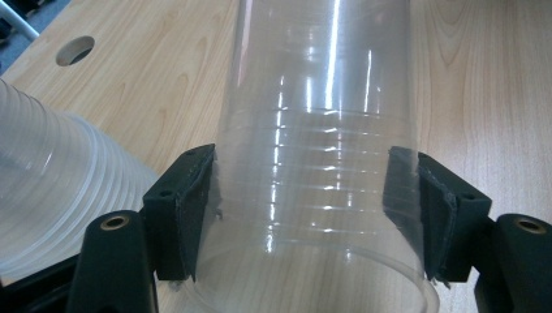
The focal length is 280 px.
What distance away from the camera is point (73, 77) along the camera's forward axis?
305 mm

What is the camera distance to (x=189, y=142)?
225mm

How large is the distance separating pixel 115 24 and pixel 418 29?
1.099ft

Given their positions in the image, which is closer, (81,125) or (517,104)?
(81,125)

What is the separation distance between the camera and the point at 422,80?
0.680 ft

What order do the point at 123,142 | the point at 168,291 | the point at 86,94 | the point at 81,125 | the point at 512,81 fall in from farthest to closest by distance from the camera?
the point at 86,94 → the point at 123,142 → the point at 512,81 → the point at 168,291 → the point at 81,125

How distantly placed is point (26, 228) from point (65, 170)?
2.3cm

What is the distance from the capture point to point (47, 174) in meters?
0.10

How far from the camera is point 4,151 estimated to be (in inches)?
3.53

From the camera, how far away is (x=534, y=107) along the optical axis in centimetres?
18.0

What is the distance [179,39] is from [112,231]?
0.914 feet

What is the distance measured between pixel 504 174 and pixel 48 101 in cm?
40.0

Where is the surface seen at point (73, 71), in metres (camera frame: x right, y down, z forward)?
(-0.225, -0.095, 0.311)

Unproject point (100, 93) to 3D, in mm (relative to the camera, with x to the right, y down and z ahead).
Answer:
(-176, -64, 281)

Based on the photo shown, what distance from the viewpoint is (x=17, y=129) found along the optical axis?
94mm

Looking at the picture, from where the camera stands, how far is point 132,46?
31.0cm

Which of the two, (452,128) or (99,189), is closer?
(99,189)
